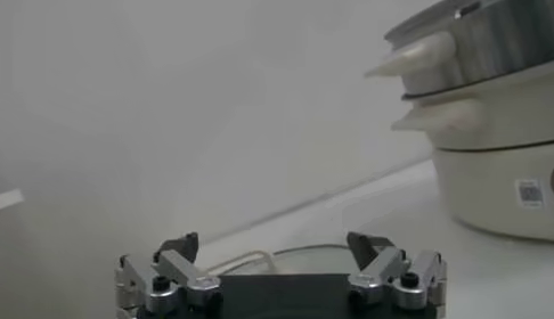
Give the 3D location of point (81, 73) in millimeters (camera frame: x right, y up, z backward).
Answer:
(-366, 161, -673)

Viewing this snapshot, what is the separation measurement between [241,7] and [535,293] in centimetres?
59.7

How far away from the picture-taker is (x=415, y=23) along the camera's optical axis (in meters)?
0.339

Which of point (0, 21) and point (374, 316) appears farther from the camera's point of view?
point (0, 21)

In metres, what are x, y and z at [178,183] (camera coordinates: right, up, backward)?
(-0.191, -0.047, -0.711)

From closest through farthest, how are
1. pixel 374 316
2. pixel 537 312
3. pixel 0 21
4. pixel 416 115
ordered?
pixel 374 316 < pixel 537 312 < pixel 416 115 < pixel 0 21

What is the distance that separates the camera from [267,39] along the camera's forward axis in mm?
683

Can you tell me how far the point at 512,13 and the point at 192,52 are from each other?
52.9 cm

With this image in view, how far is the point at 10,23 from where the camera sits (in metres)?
0.653

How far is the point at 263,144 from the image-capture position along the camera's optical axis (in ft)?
2.326

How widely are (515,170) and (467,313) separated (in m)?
0.120

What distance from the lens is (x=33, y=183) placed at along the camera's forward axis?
69.6 centimetres

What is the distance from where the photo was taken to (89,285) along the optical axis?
729 mm

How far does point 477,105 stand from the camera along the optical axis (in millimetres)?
311

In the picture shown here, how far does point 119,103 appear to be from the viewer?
2.245 ft

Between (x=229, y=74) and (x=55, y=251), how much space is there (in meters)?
0.489

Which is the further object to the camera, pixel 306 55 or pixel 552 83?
pixel 306 55

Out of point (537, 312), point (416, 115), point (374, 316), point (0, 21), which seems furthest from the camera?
point (0, 21)

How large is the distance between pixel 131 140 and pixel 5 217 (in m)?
0.298

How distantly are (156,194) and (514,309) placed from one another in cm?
59.5

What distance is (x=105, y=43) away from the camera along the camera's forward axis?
66.8cm

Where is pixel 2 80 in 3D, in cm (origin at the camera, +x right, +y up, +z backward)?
(-51.7, 14.9, -66.6)

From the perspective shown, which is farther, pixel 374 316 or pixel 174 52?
pixel 174 52
